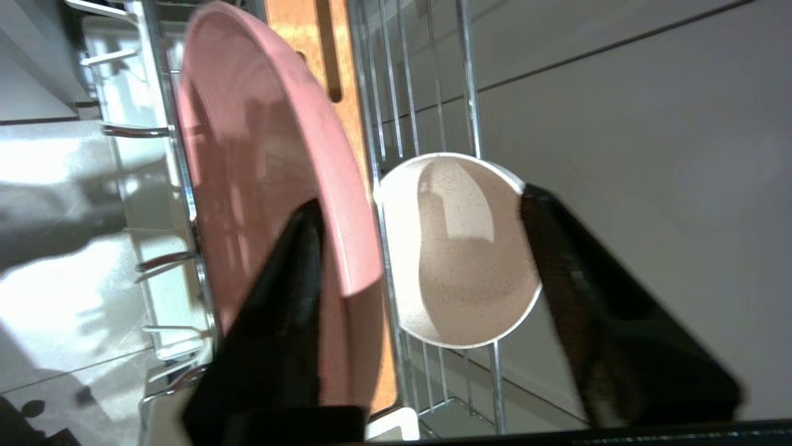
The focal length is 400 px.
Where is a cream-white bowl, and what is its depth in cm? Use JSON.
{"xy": [463, 267], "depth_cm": 24.6}
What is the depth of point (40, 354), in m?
0.61
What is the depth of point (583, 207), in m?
0.32
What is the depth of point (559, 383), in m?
0.39
